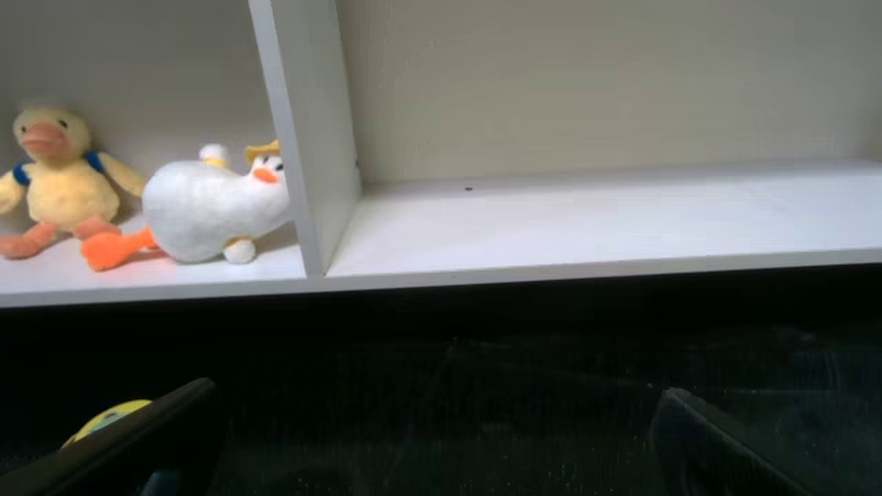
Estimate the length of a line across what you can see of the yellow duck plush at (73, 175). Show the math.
True size ≈ 11.2 cm
Endpoints: (73, 112), (73, 233)
Apparent size = 233 - 112 = 121 px
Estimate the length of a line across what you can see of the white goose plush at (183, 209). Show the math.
True size ≈ 7.4 cm
Endpoints: (181, 162), (187, 262)
Apparent size = sqrt((187 - 181)^2 + (262 - 162)^2) = 100 px
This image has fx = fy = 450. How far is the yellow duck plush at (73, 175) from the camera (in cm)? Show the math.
Depth = focal length * true size / apparent size = 450 * 11.2 / 121 = 41.7 cm
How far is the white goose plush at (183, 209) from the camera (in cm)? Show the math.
Depth = focal length * true size / apparent size = 450 * 7.4 / 100 = 33.3 cm
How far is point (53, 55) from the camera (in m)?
0.408
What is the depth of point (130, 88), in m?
0.423
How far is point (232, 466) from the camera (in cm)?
28.9
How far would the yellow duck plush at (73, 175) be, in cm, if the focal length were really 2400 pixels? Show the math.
Depth = focal length * true size / apparent size = 2400 * 11.2 / 121 = 222.1 cm
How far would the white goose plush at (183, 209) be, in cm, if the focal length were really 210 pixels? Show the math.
Depth = focal length * true size / apparent size = 210 * 7.4 / 100 = 15.5 cm
